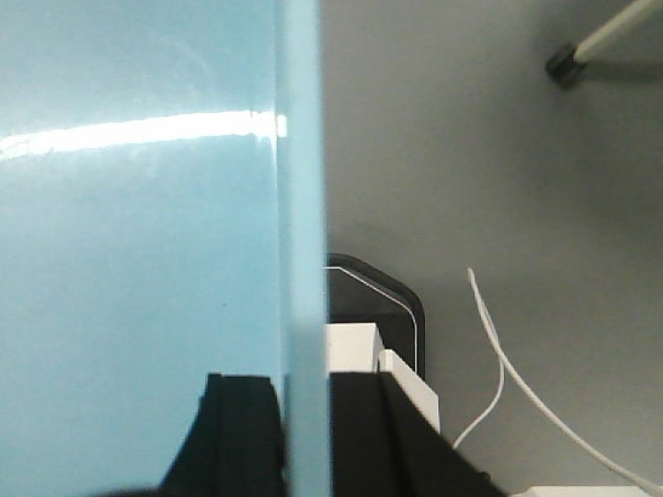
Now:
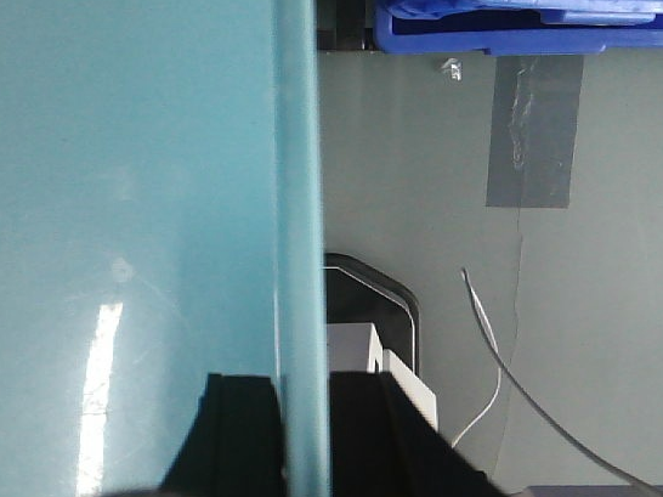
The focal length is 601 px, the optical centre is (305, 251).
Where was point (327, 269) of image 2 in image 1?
[330, 269]
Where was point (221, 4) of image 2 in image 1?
out of view
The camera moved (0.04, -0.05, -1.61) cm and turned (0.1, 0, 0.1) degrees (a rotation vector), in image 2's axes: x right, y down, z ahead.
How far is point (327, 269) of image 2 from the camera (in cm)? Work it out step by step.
Same point in image 1: (330, 269)
Lens distortion: small
Corrected for the turn = (330, 269) rotated by (-0.1, 0, -0.1) degrees = (330, 270)
Parallax in x = 330 - 327 = 3 px, too small to triangulate
Estimated depth ~ 101.5 cm
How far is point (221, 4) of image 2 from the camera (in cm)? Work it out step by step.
Same point in image 1: out of view, so can't triangulate
Estimated depth ~ 19.8 cm
